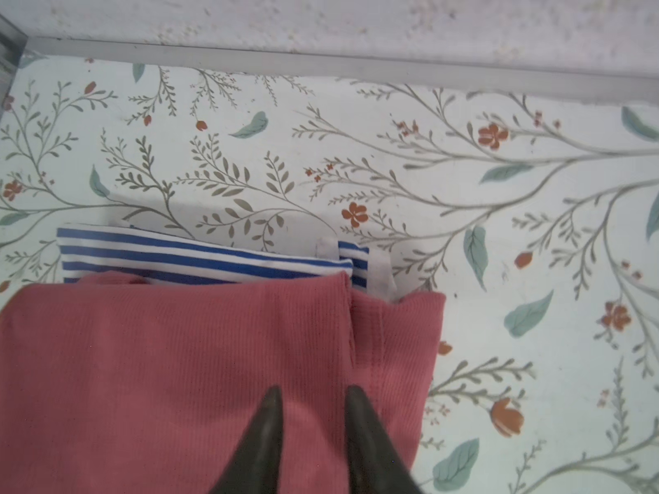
Out of the surface at (417, 191) and the surface at (86, 418), the one further from the camera is the surface at (417, 191).
From the lens, the surface at (5, 341) is about 117 millimetres away.
Of the surface at (416, 134) and the surface at (39, 433), the camera is closer to the surface at (39, 433).
The vector from the surface at (5, 341) to the surface at (416, 134) has a length of 231 millimetres.
Straight-line distance, the surface at (183, 67) to the surface at (39, 433): 224 millimetres.
